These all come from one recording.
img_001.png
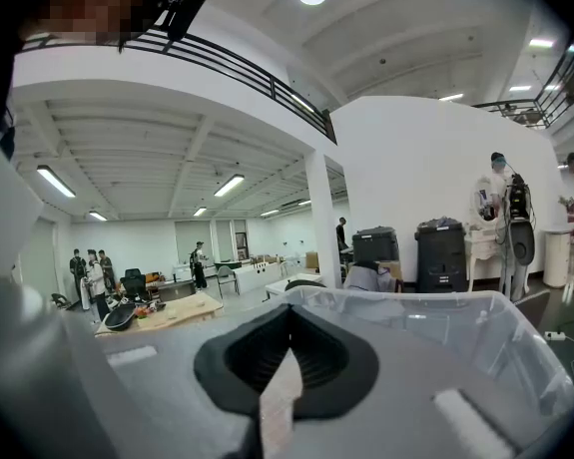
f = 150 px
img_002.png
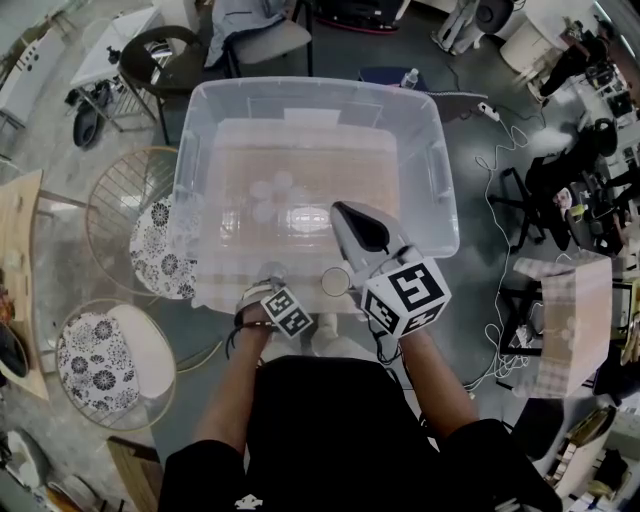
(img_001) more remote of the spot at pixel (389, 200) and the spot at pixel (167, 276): The spot at pixel (167, 276).
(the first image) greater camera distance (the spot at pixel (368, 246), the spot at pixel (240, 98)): The spot at pixel (368, 246).
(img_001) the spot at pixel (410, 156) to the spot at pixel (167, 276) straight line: 24.3 feet.
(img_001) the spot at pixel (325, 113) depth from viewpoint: 9.7 feet.
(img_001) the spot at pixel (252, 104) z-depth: 4.3 feet.
